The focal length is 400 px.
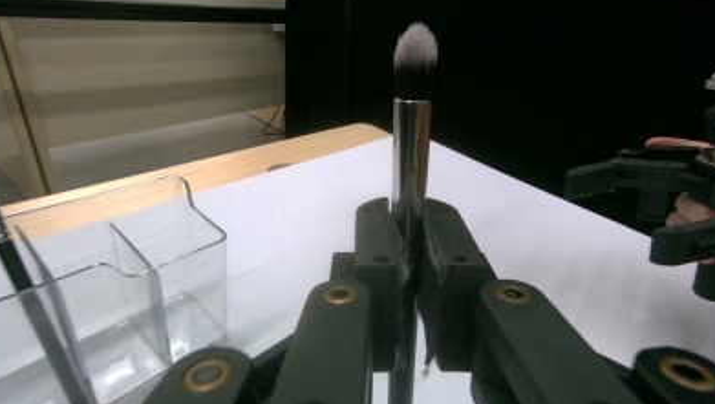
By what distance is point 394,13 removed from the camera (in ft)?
4.139

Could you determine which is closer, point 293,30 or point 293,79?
point 293,30

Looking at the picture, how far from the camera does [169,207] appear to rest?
0.257 meters

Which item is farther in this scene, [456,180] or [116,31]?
[116,31]

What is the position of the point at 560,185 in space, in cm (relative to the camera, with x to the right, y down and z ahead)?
(52.4, -4.2, 100.8)

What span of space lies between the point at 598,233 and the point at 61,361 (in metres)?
0.526

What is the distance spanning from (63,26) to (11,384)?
1.350 m

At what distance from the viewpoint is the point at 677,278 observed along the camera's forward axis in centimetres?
42.1

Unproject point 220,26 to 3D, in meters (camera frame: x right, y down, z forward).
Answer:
(-0.520, -0.667, 1.520)

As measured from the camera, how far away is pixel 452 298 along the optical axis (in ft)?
0.251

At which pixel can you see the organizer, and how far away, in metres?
(150,289), 0.208 metres

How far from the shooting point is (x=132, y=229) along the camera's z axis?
24.6cm

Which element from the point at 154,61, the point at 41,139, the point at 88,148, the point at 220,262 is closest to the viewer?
the point at 220,262

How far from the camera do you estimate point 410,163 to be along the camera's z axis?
0.088 metres

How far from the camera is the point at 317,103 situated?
5.001 feet

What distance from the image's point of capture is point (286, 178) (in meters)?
0.482

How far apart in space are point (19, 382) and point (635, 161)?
40.0 centimetres

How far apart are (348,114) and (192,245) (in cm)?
137.3
